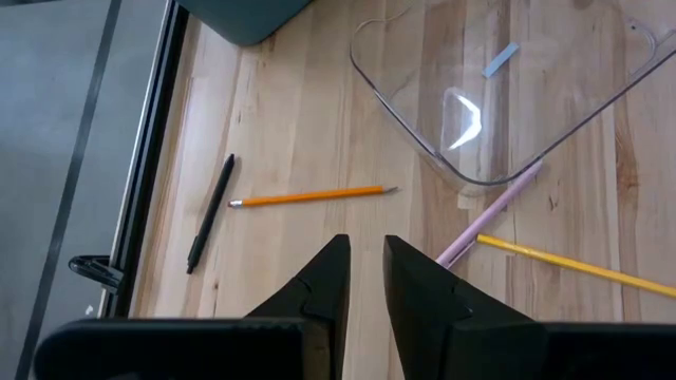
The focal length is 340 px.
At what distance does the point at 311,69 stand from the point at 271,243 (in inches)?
8.15

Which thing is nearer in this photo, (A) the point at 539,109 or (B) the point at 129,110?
(A) the point at 539,109

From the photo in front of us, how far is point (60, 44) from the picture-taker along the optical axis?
6.423 ft

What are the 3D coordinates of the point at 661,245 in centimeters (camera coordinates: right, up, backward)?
(26.7, -4.3, -28.1)

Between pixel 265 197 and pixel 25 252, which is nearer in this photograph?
pixel 265 197

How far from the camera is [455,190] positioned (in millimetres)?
333

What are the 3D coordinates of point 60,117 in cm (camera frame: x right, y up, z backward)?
(-152.2, 41.1, -183.9)

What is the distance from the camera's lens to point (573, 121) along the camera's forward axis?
31.7 centimetres

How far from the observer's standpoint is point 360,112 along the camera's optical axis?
1.231 ft

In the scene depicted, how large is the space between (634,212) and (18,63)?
2884 mm

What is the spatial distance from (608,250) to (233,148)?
1.281 feet

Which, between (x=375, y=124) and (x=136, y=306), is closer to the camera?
(x=375, y=124)

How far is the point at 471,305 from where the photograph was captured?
6.4 centimetres

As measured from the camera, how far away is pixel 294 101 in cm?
40.0

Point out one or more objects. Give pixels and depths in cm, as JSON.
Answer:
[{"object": "pink stick", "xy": [486, 215], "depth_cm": 31.9}, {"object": "orange pencil", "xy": [312, 195], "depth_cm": 36.9}, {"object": "yellow pencil", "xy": [576, 263], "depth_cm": 29.2}, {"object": "black pen", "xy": [209, 211], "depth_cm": 39.5}]

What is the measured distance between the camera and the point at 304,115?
0.393 metres

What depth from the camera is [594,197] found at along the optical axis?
0.986 ft

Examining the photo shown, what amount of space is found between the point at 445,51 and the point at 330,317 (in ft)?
1.206
